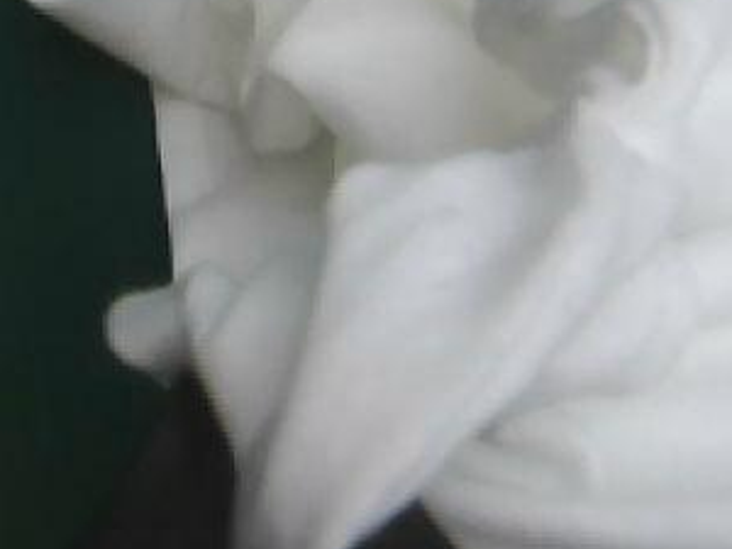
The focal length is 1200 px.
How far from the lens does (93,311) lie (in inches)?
9.03

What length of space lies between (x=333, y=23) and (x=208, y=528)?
4.65 inches

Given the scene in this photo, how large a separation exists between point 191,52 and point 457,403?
116 millimetres

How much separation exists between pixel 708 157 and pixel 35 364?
5.07 inches

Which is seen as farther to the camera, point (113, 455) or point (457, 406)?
point (113, 455)

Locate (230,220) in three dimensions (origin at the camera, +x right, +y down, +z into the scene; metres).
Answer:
(-0.024, -0.010, 0.216)

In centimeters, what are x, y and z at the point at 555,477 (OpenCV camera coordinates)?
(2.9, 3.1, 19.8)

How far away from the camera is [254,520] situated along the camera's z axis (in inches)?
3.89

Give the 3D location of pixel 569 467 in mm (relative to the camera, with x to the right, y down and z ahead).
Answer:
(32, 30, 198)

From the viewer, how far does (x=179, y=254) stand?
8.70 inches

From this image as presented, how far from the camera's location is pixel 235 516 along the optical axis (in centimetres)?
9.4

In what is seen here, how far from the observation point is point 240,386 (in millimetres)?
111

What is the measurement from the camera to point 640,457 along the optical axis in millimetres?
201

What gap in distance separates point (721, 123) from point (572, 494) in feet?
0.225

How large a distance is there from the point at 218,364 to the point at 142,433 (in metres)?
0.125

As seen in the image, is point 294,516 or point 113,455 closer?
point 294,516

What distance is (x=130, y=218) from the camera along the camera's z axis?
0.747 ft

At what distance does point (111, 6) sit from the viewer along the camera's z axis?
0.200 metres

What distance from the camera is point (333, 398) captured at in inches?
4.21

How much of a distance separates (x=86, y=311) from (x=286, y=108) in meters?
0.061
